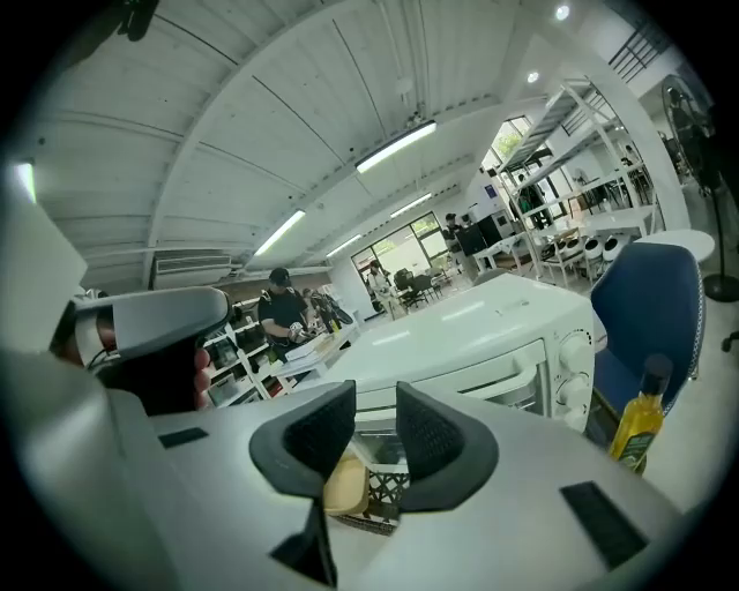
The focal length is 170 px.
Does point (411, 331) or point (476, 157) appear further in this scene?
point (476, 157)

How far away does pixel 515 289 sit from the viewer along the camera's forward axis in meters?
0.243

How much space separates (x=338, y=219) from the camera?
3.976m

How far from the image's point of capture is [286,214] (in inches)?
105.66

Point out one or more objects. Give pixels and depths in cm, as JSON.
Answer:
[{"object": "oven", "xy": [485, 335], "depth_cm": 18.0}]

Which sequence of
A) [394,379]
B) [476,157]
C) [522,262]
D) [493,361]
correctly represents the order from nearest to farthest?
1. [493,361]
2. [394,379]
3. [522,262]
4. [476,157]

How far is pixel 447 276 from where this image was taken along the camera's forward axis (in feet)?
14.853

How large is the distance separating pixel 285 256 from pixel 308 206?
6.611ft

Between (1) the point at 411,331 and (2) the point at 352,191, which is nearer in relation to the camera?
(1) the point at 411,331

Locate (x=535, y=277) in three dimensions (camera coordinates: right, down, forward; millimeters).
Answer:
(2643, -290, 2219)

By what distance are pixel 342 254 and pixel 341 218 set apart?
3.640ft

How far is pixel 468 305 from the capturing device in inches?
11.67

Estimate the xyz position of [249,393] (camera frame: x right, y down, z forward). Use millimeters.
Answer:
(-1769, 1409, 2007)

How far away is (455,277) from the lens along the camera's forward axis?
448.1cm

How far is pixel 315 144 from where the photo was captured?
5.559ft

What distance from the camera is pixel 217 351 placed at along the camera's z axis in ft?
6.152

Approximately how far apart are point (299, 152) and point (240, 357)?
291.3 centimetres

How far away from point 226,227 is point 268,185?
0.986 meters
